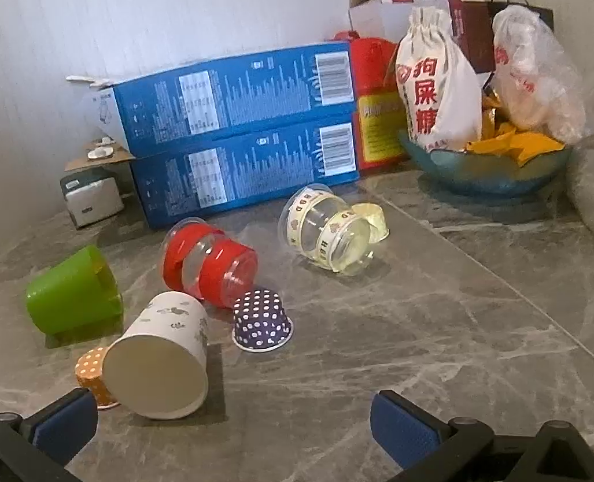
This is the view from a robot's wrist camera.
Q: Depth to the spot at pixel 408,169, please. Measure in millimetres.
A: It's 640mm away.
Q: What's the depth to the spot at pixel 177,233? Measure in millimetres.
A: Estimated at 371mm.
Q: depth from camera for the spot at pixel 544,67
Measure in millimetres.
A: 410mm.
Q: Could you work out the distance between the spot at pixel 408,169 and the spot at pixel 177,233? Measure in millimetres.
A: It's about 398mm.
